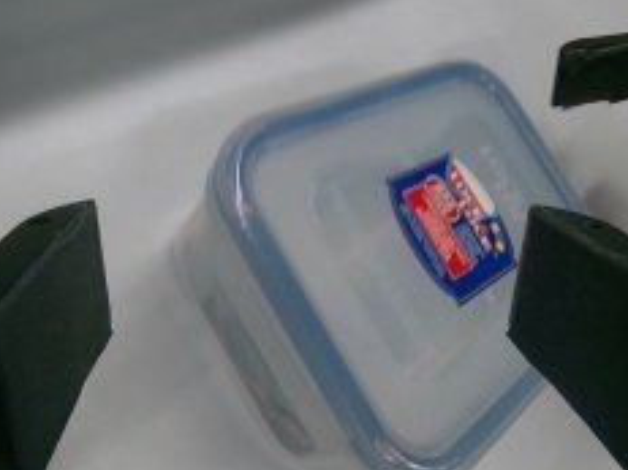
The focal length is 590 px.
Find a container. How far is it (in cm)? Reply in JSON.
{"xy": [390, 256], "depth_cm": 13.9}
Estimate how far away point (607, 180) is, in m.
0.315
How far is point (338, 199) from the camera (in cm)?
13.8
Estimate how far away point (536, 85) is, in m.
0.312
